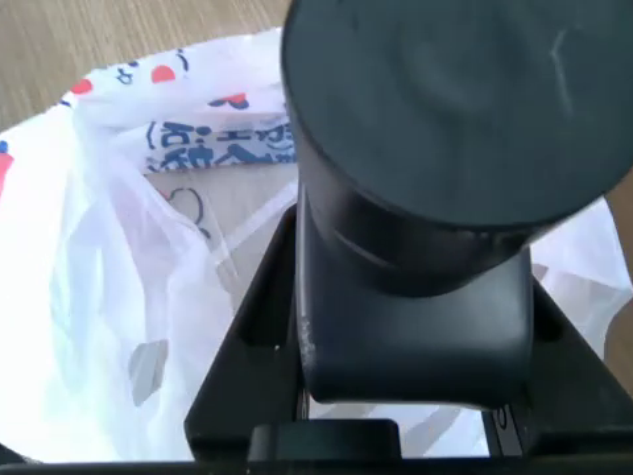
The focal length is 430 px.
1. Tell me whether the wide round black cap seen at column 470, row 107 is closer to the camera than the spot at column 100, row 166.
Yes
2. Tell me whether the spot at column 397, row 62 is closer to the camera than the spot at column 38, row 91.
Yes
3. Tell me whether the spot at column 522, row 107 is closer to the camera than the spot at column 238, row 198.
Yes
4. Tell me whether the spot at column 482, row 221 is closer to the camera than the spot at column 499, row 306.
Yes
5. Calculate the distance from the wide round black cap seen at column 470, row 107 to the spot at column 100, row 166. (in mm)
Roughly 184 mm
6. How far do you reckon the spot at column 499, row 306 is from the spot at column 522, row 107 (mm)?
Roughly 37 mm
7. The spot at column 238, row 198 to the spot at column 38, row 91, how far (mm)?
Roughly 131 mm
